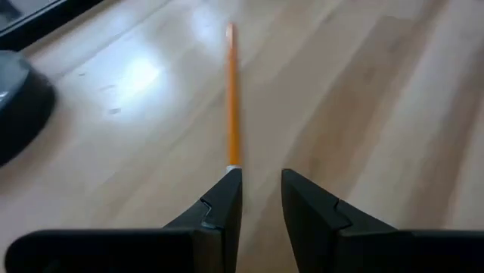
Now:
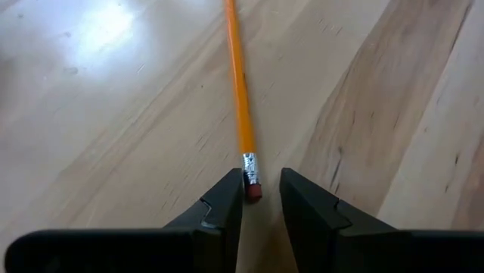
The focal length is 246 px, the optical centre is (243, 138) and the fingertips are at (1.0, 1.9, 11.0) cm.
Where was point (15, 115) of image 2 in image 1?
[68, 147]
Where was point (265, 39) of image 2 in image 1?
[257, 81]
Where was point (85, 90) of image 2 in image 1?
[122, 125]
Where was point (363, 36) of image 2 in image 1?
[332, 79]
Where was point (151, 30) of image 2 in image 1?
[174, 79]
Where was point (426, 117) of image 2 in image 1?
[381, 140]
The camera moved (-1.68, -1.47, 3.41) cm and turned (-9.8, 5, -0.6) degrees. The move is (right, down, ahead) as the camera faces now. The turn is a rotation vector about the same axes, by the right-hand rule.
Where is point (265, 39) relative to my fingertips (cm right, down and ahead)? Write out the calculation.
Same point in image 1: (257, 81)
Lens distortion: small
Without the rotation = (257, 81) rotated by (9.8, -5, 0.6) degrees = (237, 34)
Parallax in x = 237 - 265 = -28 px
Pixels from centre = 237 - 243 = -6 px
Depth = (focal length · move right - pixels from centre · move ahead) / parallax = (246 · (-1.68) - (-6) · 3.41) / (-28) = (-413.28 - (-20.46)) / (-28) = -392.82 / (-28) = 14.0 cm
Right of the camera = (x - centre x) · depth / focal length = (265 - 243) · 14.0 / 246 = 1.3 cm
Down from the camera = (y - centre y) · depth / focal length = (39 - 138) · 14.0 / 246 = -5.6 cm
From the fingertips = (right, down, depth) - fingertips = (1.3, -5.6, 14.0) - (1.0, 1.9, 11.0) = (0.3, -7.5, 3.0) cm
Between the fingers? no
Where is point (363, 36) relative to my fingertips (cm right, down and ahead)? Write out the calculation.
Same point in image 1: (332, 79)
Lens distortion: small
Without the rotation = (332, 79) rotated by (9.8, -5, 0.6) degrees = (314, 35)
Parallax in x = 314 - 363 = -49 px
Pixels from centre = 314 - 243 = 71 px
Depth = (focal length · move right - pixels from centre · move ahead) / parallax = (246 · (-1.68) - 71 · 3.41) / (-49) = (-413.28 - 242.11) / (-49) = -655.39 / (-49) = 13.4 cm
Right of the camera = (x - centre x) · depth / focal length = (363 - 243) · 13.4 / 246 = 6.5 cm
Down from the camera = (y - centre y) · depth / focal length = (36 - 138) · 13.4 / 246 = -5.6 cm
From the fingertips = (right, down, depth) - fingertips = (6.5, -5.6, 13.4) - (1.0, 1.9, 11.0) = (5.5, -7.5, 2.4) cm
Between the fingers? no
